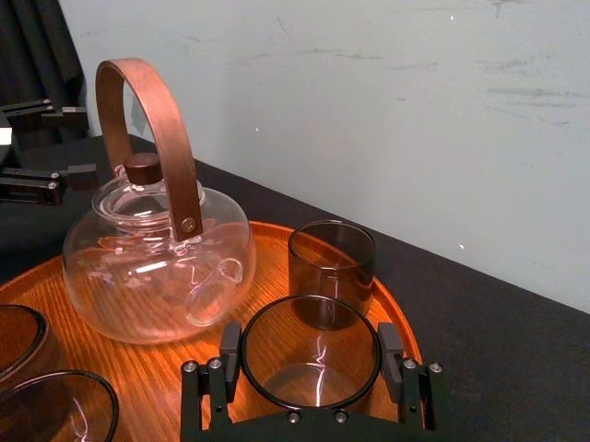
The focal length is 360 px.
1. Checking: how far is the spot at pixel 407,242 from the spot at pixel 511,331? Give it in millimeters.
149mm
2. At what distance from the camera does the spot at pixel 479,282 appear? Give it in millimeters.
337mm
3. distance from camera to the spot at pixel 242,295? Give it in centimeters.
27.6cm
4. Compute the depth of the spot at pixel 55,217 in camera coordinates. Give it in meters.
0.455m
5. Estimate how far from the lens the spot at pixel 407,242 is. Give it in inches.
16.2in
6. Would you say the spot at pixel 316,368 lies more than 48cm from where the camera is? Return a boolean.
False
